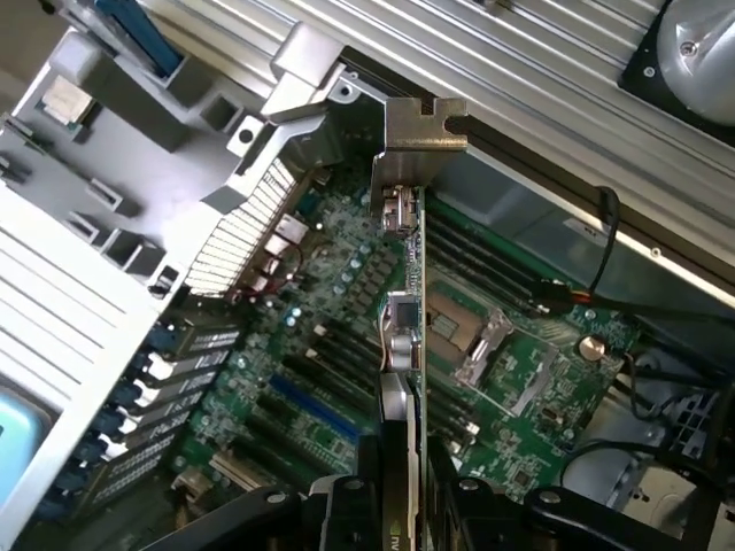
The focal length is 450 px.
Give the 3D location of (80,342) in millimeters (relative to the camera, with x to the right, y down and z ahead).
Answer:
(-274, 59, 430)

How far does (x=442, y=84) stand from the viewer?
423 mm

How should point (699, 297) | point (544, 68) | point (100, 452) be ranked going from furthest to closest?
point (544, 68) > point (100, 452) > point (699, 297)

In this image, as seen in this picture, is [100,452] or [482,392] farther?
[482,392]

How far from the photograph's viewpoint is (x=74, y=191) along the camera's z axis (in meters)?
0.43

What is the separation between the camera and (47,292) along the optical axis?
1.437 feet

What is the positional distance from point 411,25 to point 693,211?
31.0cm

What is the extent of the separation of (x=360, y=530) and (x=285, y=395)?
0.31 meters

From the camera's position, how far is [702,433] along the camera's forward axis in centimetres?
33.8

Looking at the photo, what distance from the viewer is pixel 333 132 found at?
0.30 metres

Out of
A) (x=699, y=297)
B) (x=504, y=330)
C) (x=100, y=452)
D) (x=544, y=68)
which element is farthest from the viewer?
(x=544, y=68)

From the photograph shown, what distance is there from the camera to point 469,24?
42.7 centimetres

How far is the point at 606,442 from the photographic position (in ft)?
1.04

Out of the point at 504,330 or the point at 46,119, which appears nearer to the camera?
the point at 504,330

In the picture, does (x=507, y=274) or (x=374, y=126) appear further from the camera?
(x=507, y=274)

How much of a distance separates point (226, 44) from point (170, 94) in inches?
3.31

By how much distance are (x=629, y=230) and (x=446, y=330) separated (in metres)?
0.18

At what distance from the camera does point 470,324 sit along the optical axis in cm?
38.1

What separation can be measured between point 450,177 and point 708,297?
0.18 metres

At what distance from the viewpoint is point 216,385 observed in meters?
0.40

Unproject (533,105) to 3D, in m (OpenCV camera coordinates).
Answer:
(0.155, -0.164, 0.417)

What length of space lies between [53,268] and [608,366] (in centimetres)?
51.9

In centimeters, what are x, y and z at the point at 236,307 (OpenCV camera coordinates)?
(-11.0, 2.2, 37.9)
